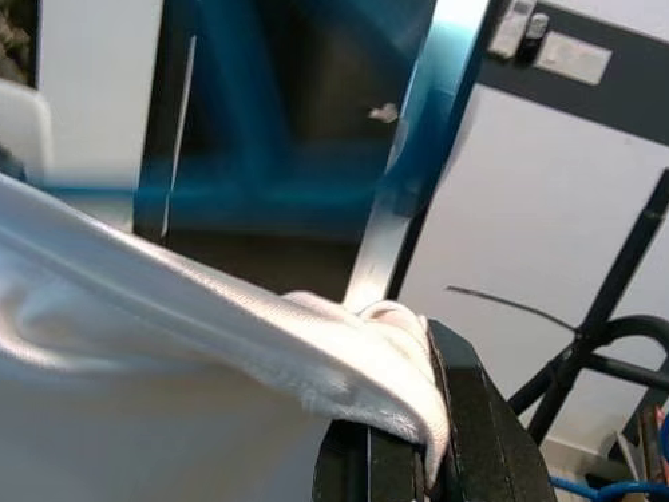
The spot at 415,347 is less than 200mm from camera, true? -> Yes.
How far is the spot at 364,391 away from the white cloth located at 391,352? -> About 7mm.
